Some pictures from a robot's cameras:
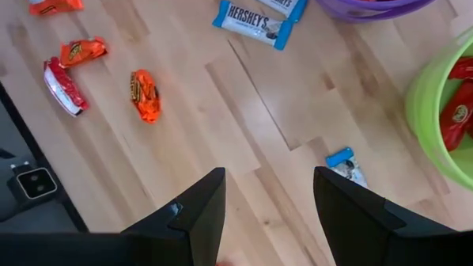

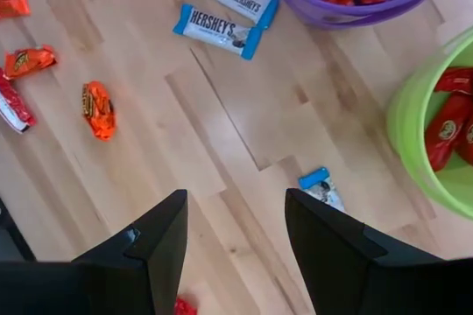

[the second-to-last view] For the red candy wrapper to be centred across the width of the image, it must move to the right.
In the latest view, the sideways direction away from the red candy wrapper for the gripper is right.
